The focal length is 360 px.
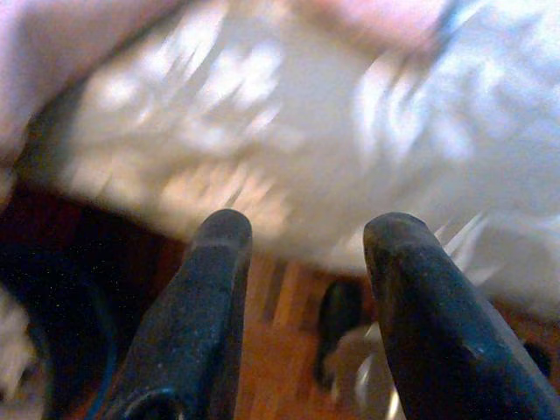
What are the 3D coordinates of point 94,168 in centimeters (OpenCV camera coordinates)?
(-14.5, -3.3, 27.7)

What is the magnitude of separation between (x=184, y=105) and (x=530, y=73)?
0.230 m

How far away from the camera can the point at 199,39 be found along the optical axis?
242mm

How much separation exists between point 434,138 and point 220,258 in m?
0.200

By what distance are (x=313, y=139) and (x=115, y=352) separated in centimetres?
49.6

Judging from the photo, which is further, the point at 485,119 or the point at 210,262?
the point at 485,119

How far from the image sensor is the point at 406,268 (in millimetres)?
75

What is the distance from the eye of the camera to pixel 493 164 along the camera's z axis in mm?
225

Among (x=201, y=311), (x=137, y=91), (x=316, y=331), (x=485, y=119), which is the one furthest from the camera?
(x=316, y=331)

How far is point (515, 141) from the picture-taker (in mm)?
223

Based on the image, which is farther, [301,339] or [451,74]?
[301,339]

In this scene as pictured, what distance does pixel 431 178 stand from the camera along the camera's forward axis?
0.231 m

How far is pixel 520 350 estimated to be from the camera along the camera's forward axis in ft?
0.187

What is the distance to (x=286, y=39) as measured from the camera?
0.235 metres

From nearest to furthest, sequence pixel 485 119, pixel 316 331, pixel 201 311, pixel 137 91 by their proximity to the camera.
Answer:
pixel 201 311 → pixel 485 119 → pixel 137 91 → pixel 316 331

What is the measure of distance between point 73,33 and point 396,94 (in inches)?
8.19

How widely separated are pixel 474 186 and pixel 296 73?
140mm

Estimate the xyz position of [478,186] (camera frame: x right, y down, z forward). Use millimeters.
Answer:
(131, -15, 228)

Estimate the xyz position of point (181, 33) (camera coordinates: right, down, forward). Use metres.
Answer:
(-0.067, -0.123, 0.243)

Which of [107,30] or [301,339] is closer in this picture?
[107,30]

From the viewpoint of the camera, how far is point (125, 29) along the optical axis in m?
0.230

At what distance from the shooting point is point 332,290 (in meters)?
0.639

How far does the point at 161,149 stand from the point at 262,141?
76 millimetres
